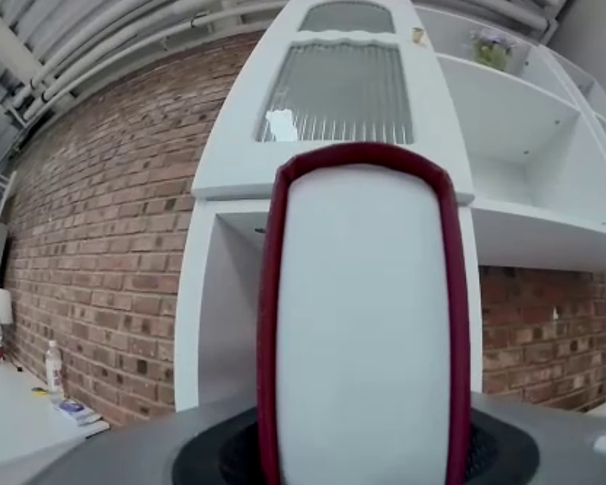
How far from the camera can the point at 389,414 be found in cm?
5.0

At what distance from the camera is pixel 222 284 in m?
0.25

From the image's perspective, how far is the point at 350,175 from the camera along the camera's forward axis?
3.32 inches

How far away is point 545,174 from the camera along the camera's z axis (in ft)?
1.17

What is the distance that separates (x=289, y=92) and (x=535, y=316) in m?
0.74

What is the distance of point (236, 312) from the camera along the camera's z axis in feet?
0.90

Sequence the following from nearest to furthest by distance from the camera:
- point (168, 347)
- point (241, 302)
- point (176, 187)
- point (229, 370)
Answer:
point (229, 370), point (241, 302), point (168, 347), point (176, 187)

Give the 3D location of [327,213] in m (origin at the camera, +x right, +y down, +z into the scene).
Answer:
(0.008, -0.011, 0.080)

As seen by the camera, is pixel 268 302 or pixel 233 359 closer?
pixel 268 302

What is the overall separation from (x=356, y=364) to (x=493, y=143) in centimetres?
66.4

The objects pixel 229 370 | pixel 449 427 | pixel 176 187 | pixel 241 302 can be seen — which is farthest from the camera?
pixel 176 187

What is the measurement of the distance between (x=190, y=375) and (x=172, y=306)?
44.1cm

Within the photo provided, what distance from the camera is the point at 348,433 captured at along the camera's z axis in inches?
2.02

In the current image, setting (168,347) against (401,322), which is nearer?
(401,322)

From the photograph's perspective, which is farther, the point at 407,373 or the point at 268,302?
the point at 268,302

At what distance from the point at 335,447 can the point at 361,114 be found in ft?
0.97

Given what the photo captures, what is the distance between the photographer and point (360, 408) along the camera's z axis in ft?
0.17

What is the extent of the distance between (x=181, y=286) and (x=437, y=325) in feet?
0.77

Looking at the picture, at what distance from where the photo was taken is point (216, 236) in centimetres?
24.0

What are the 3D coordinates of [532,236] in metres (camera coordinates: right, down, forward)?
(0.326, -0.024, 0.213)

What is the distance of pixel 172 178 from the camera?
711 mm

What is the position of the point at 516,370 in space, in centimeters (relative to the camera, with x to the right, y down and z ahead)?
(52.2, 31.2, 32.1)

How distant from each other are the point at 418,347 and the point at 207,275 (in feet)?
0.70
